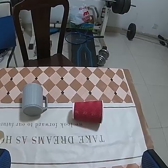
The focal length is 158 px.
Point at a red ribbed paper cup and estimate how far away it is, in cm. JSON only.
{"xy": [87, 111], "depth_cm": 55.9}
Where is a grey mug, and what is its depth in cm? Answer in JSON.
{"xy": [33, 102], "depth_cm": 54.8}
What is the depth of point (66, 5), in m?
1.009
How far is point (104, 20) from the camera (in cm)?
200.1
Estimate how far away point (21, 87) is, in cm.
67.0
